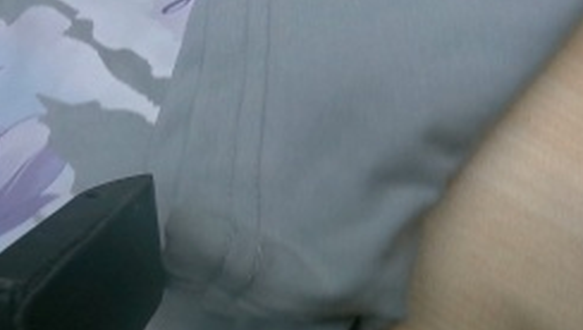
> What's the camera's distance to the spot at pixel (316, 37)? Roughly is fine.
around 13 centimetres
> So which is further, the spot at pixel (27, 25) or the spot at pixel (39, 178)?
the spot at pixel (27, 25)
> quick q: the spot at pixel (178, 68) under 33 centimetres from the cam?
yes
> State how much farther from the camera the spot at pixel (44, 168) is than the spot at pixel (388, 249). Roughly is fine.
around 2 centimetres
